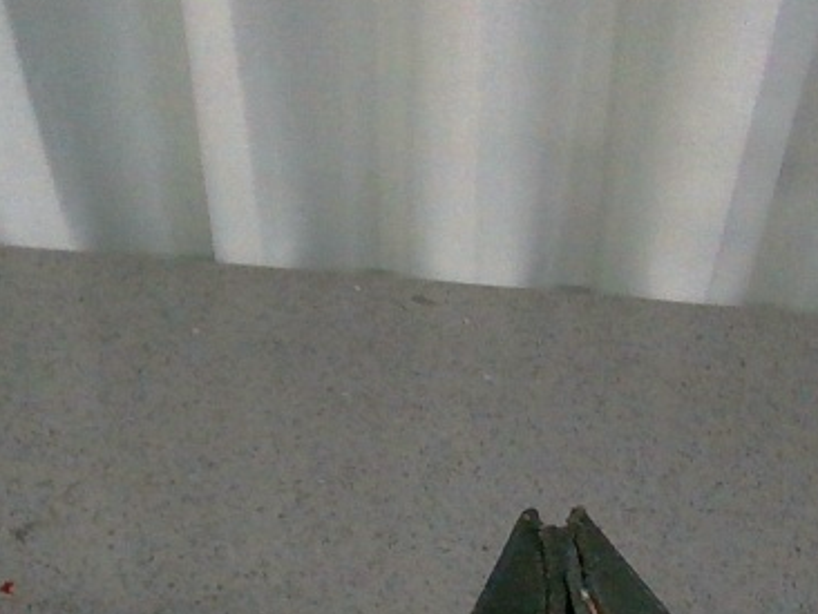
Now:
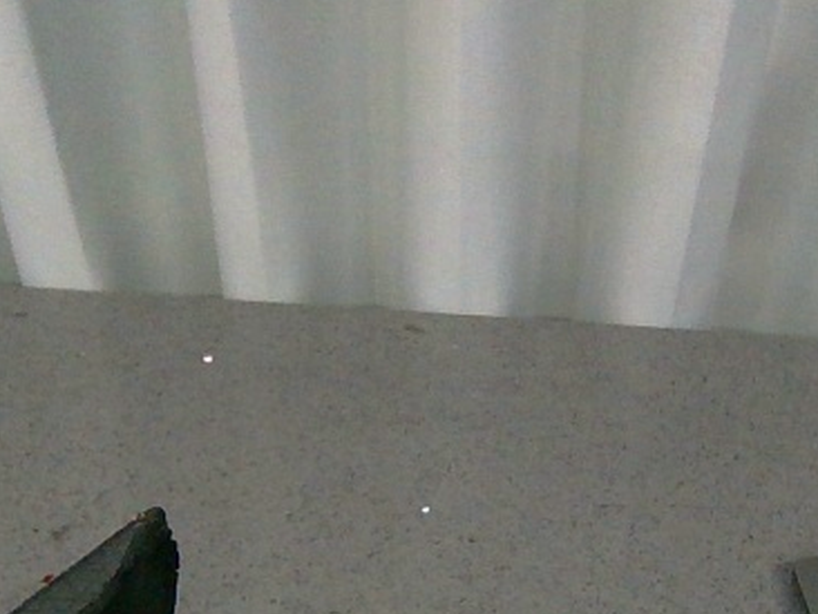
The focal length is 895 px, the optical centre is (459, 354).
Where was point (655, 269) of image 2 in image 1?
[691, 239]
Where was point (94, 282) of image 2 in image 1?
[74, 241]
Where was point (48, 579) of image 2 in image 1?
[6, 587]
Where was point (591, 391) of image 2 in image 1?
[617, 375]
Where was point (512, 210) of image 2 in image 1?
[534, 172]
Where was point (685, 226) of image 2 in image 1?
[726, 193]
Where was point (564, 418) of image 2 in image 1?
[588, 406]
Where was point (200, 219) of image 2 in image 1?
[189, 175]
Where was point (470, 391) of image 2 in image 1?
[484, 373]
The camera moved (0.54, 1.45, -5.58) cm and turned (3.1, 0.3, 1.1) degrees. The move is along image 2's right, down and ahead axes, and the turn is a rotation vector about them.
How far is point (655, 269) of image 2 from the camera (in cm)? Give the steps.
Match in image 1: (691, 239)
Lens distortion: small
With the camera's turn undone = (691, 239) rotated by (-3.1, -0.3, -1.1) degrees = (683, 284)
Disparity in x = 683 − 655 = 28 px
Pixels from centre = 683 − 459 = 224 px
Depth = (focal length × move right − pixels from centre × move ahead) ÷ disparity = (895 × 0.54 − 224 × (-5.58)) ÷ 28 = (483.3 − (-1249.92)) ÷ 28 = 1733.22 ÷ 28 = 61.9 cm
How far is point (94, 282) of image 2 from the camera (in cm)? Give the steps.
Match in image 1: (74, 241)
Lens distortion: small
With the camera's turn undone = (74, 241) rotated by (-3.1, -0.3, -1.1) degrees = (69, 297)
Disparity in x = 69 − 94 = -25 px
Pixels from centre = 69 − 459 = -390 px
Depth = (focal length × move right − pixels from centre × move ahead) ÷ disparity = (895 × 0.54 − (-390) × (-5.58)) ÷ (-25) = (483.3 − 2176.2) ÷ (-25) = -1692.9 ÷ (-25) = 67.7 cm
